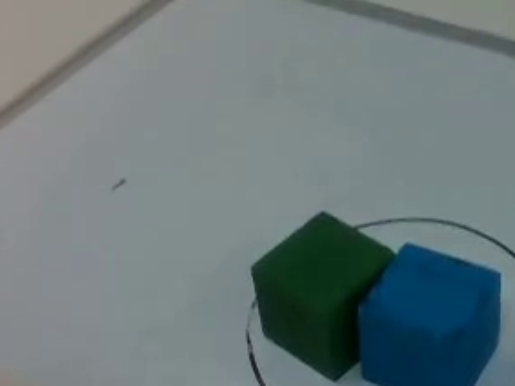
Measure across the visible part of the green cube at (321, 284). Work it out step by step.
True size ≈ 6.8 cm
Endpoints: (285, 349), (352, 230)
Size in pixels = √((352 − 285)² + (349 − 230)²) = 137 px
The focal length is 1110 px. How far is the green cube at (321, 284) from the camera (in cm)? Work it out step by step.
Depth = focal length × true size / size in pixels = 1110 × 6.8 / 137 = 55.1 cm
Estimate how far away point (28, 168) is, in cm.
67.2
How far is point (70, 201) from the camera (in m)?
0.648
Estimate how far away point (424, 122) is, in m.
0.687
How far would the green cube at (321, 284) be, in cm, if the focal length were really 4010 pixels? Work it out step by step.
Depth = focal length × true size / size in pixels = 4010 × 6.8 / 137 = 199.0 cm
